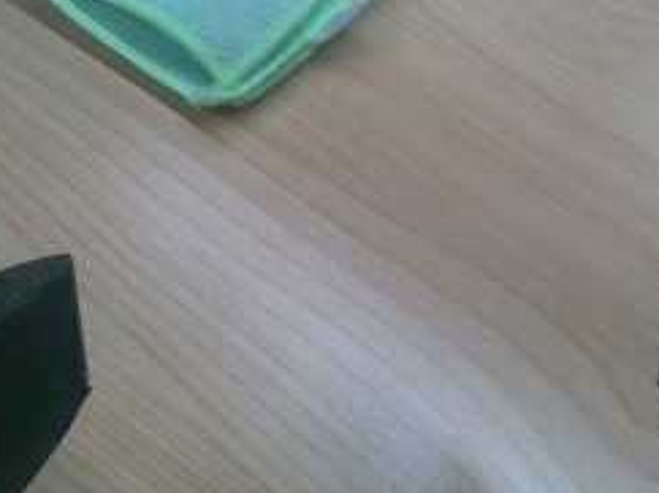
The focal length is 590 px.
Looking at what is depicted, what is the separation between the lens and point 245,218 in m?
0.18

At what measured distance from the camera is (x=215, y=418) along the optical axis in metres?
0.15

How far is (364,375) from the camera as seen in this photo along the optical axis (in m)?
0.16

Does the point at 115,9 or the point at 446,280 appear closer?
the point at 446,280

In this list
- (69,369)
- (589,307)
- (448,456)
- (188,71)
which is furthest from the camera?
(188,71)

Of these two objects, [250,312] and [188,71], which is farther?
[188,71]

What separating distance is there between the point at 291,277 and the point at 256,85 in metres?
0.07

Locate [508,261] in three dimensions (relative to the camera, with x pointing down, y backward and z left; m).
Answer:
(0.004, -0.179, -0.054)

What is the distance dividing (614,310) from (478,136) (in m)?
0.07

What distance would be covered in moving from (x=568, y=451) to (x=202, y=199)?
12.7cm

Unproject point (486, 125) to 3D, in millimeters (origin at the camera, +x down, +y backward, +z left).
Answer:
(-42, -205, -54)

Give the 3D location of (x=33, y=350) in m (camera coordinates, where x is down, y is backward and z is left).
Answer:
(0.013, -0.073, 0.037)

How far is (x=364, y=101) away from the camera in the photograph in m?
0.21

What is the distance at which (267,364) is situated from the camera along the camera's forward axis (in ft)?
0.53

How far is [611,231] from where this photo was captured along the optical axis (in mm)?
185

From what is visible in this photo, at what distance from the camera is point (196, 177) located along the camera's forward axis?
0.19 m

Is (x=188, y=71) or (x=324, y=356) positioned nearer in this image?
(x=324, y=356)

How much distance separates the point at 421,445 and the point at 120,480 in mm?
76

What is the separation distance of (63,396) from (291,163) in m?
0.13

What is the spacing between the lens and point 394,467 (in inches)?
5.90

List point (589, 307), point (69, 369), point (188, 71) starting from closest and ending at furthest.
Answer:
1. point (69, 369)
2. point (589, 307)
3. point (188, 71)

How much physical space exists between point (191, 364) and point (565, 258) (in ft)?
0.38

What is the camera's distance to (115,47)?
0.676 ft
